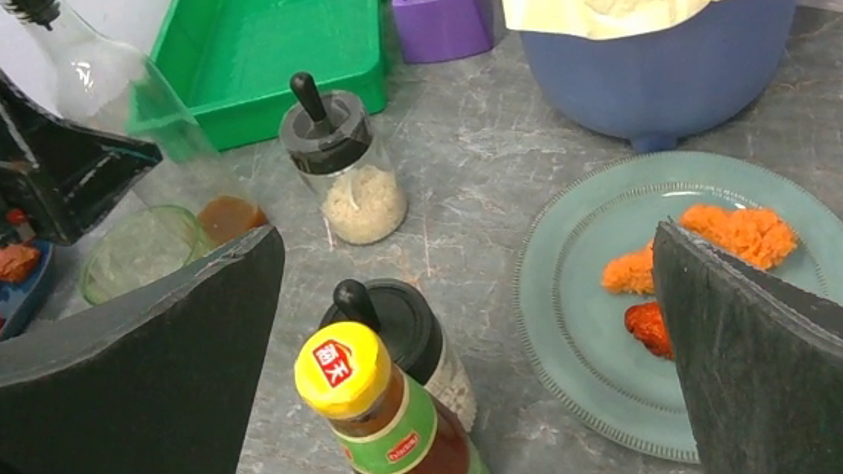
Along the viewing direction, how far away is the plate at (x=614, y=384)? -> 38.0 cm
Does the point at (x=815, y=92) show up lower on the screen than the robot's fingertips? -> no
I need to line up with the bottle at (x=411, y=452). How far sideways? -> left: 2.2 cm
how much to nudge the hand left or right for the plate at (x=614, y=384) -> right: 8.7 cm
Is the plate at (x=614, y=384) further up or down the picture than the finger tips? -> down
